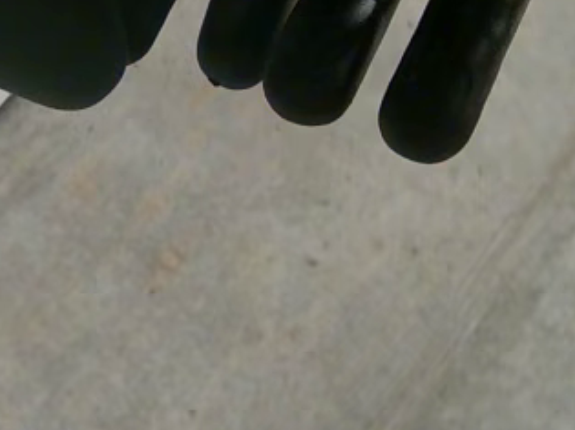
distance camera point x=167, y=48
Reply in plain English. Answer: Approximately 822 millimeters.
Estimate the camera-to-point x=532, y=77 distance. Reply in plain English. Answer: About 696 millimeters from the camera.
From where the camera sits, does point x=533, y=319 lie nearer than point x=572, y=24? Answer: yep
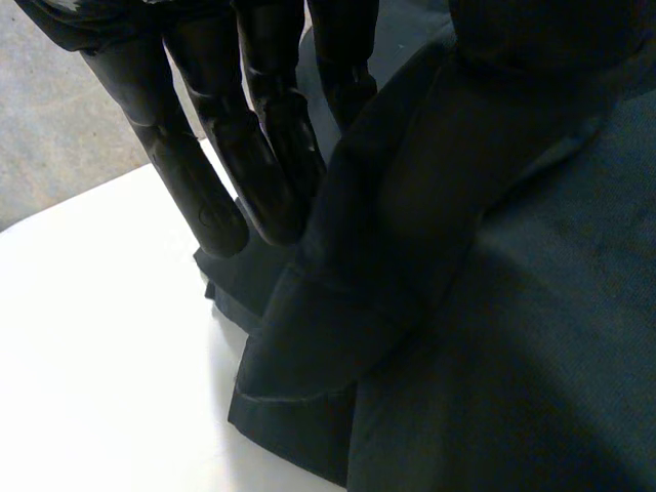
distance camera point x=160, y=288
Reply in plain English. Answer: Approximately 436 millimeters.
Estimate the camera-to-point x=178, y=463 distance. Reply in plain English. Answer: About 306 millimeters from the camera.
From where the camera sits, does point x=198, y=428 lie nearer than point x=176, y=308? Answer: yep
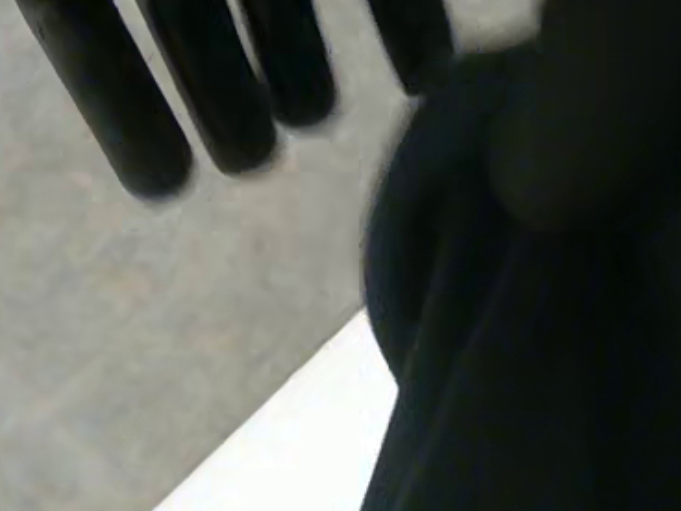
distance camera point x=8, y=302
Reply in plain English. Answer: Approximately 553 millimeters.
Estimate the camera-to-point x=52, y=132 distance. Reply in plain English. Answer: About 534 millimeters from the camera.
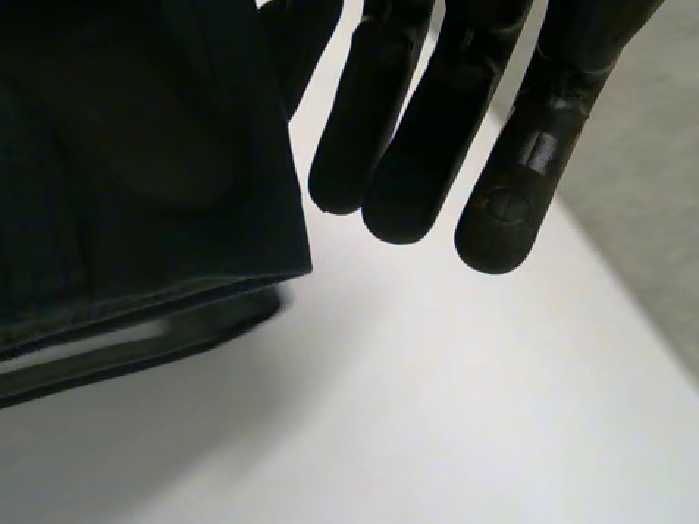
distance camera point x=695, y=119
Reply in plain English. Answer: Approximately 529 millimeters.
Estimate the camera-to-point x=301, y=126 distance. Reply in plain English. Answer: About 387 millimeters from the camera.
